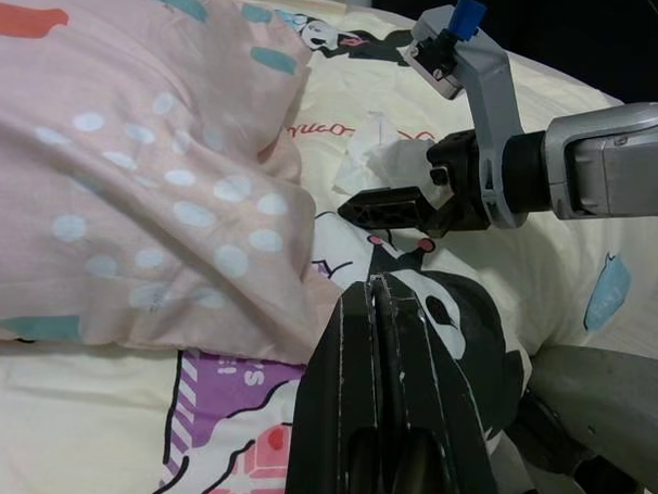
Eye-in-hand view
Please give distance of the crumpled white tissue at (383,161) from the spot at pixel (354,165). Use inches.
0.9 in
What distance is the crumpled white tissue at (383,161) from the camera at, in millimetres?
359 mm
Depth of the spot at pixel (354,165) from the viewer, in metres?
0.360 m
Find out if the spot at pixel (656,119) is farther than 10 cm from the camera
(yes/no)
yes
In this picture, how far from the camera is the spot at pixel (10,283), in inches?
7.5 in
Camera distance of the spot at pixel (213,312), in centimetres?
20.1 cm
